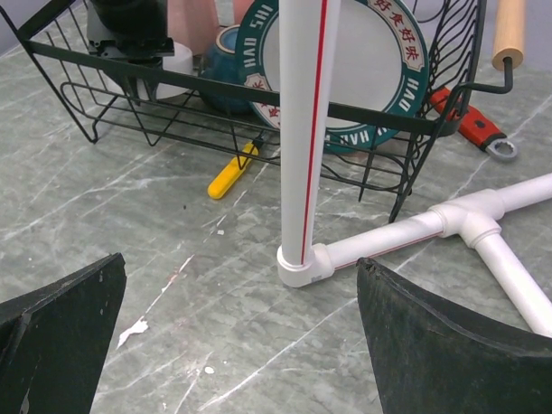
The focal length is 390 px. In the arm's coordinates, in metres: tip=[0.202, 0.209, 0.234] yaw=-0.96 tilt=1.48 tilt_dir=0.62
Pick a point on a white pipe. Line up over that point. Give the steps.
White pipe: at (545, 320)
Spot straight below the gripper: (271, 389)
Gap right in the image ≈ 0.235 m
Gap up in the image ≈ 0.046 m
Image right, in the arm's axes = (cos(yaw), sin(yaw)) = (cos(-0.96), sin(-0.96)) = (0.574, -0.819)
Image up, in the arm's axes = (-sin(yaw), cos(yaw)) = (0.819, 0.574)
Move = gap right × image right + gap up × image up = 0.235 × (0.574, -0.819) + 0.046 × (0.819, 0.574) = (0.173, -0.166) m
Goal = tip + move = (0.202, 0.209) + (0.173, -0.166) = (0.375, 0.043) m
Length of the move = √(0.173² + (-0.166)²) = 0.240 m
Lined up before moving (within 0.02 m)? 0.240 ≥ 0.02, so no
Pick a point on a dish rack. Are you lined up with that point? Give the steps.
Dish rack: at (382, 167)
Spot straight below the gripper: (271, 389)
Gap right in the image ≈ 0.137 m
Gap up in the image ≈ 0.238 m
Image right, in the arm's axes = (cos(yaw), sin(yaw)) = (cos(-0.96), sin(-0.96)) = (0.574, -0.819)
Image up, in the arm's axes = (-sin(yaw), cos(yaw)) = (0.819, 0.574)
Move = gap right × image right + gap up × image up = 0.137 × (0.574, -0.819) + 0.238 × (0.819, 0.574) = (0.274, 0.024) m
Goal = tip + move = (0.202, 0.209) + (0.274, 0.024) = (0.476, 0.233) m
Length of the move = √(0.274² + 0.024²) = 0.275 m
Lined up (within 0.02 m)? 0.275 ≥ 0.02, so no
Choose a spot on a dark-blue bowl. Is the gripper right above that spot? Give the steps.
Dark-blue bowl: at (218, 68)
Spot straight below the gripper: (271, 389)
Gap right in the image ≈ -0.048 m
Gap up in the image ≈ 0.335 m
Image right, in the arm's axes = (cos(yaw), sin(yaw)) = (cos(-0.96), sin(-0.96)) = (0.574, -0.819)
Image up, in the arm's axes = (-sin(yaw), cos(yaw)) = (0.819, 0.574)
Move = gap right × image right + gap up × image up = -0.048 × (0.574, -0.819) + 0.335 × (0.819, 0.574) = (0.247, 0.232) m
Goal = tip + move = (0.202, 0.209) + (0.247, 0.232) = (0.449, 0.441) m
Length of the move = √(0.247² + 0.232²) = 0.339 m
Lined up (within 0.02 m)? 0.339 ≥ 0.02, so no
